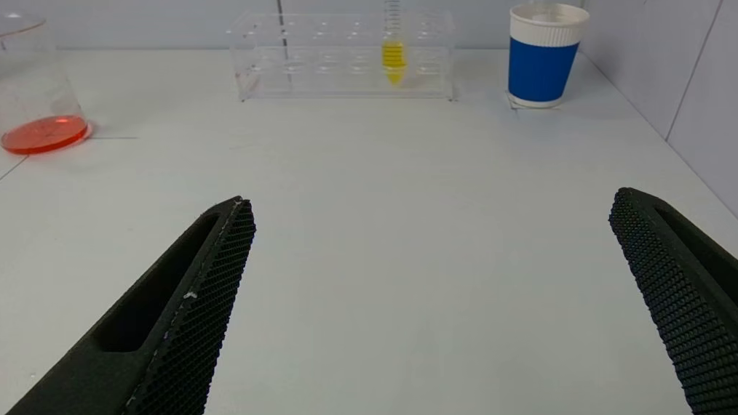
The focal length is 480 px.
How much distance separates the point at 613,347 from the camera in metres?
0.25

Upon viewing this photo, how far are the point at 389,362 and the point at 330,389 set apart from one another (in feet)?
0.11

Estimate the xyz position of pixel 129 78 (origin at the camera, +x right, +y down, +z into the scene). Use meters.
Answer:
(-0.291, -0.156, 0.599)

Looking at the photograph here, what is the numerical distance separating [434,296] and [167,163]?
278mm

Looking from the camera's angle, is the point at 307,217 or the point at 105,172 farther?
the point at 105,172

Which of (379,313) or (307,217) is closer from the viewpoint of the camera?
(379,313)

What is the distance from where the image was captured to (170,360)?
80 millimetres

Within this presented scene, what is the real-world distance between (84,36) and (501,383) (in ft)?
2.38

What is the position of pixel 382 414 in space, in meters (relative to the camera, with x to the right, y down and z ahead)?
(0.007, 0.102, 0.228)

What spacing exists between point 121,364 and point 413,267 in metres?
0.25

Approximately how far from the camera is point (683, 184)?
37.7 centimetres

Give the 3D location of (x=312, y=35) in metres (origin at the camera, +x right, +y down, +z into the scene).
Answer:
(-0.076, -0.237, 0.669)

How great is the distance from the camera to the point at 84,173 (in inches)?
16.66

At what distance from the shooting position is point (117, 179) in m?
0.41

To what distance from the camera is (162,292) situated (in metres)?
0.10

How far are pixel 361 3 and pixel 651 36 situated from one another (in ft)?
1.17

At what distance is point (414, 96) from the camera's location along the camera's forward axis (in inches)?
20.75

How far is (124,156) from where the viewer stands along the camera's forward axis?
444 millimetres

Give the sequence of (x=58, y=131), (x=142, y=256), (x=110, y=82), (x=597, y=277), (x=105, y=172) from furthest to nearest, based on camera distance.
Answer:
(x=110, y=82) → (x=58, y=131) → (x=105, y=172) → (x=142, y=256) → (x=597, y=277)

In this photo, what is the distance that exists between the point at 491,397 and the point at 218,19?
617 millimetres

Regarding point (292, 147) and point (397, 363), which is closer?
point (397, 363)

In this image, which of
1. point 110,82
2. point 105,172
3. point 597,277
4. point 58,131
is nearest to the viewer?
point 597,277

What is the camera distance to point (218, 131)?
1.562 ft
